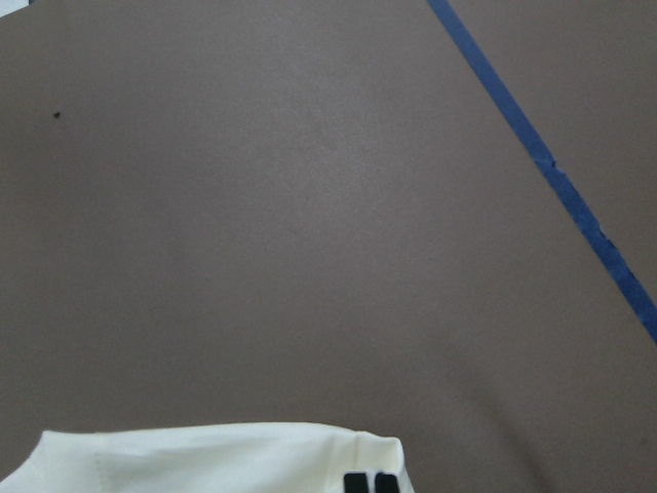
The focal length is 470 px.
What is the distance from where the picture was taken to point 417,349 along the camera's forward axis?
216 millimetres

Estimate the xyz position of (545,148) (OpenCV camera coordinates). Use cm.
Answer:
(10.9, -4.9, 24.0)

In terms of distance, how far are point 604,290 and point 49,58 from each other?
1.036ft

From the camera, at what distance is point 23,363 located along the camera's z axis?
222 mm

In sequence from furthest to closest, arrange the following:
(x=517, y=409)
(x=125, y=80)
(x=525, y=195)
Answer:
(x=125, y=80) → (x=525, y=195) → (x=517, y=409)

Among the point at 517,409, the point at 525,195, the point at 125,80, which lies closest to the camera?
the point at 517,409

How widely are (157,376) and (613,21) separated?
0.985ft

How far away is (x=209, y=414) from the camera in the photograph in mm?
212

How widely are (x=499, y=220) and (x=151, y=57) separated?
20.7cm

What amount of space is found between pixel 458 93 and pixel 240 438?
20.0 cm

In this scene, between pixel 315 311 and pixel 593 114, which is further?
pixel 593 114

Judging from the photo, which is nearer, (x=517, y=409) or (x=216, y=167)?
(x=517, y=409)

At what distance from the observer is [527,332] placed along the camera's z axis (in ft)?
0.709

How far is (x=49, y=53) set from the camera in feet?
0.880

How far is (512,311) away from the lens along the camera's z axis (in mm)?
219

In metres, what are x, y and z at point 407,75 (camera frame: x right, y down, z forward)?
(0.041, -0.091, 0.255)

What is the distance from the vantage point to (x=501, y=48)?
257mm

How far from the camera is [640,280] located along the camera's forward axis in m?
0.220

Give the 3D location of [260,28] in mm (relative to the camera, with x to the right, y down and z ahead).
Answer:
(-39, -122, 267)

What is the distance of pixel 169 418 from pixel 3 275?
11.1 cm

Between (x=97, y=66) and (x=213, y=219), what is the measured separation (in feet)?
0.380

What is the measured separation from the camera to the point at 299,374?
0.215 m

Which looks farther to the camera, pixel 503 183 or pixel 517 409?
pixel 503 183
